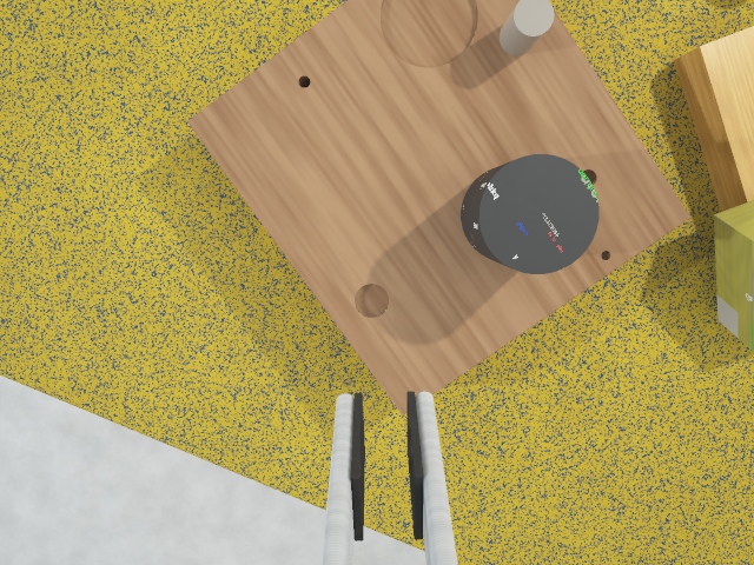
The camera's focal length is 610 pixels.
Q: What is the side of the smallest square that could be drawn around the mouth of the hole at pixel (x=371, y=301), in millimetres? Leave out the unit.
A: 18
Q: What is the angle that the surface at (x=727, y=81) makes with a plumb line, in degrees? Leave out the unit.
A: 90
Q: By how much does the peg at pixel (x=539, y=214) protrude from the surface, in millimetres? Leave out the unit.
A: 60
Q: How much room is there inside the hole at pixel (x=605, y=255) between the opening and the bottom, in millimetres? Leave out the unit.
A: 4
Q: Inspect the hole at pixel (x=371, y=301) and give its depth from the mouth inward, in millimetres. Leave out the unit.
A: 4
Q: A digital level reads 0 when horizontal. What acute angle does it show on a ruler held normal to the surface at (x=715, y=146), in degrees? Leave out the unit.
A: 0
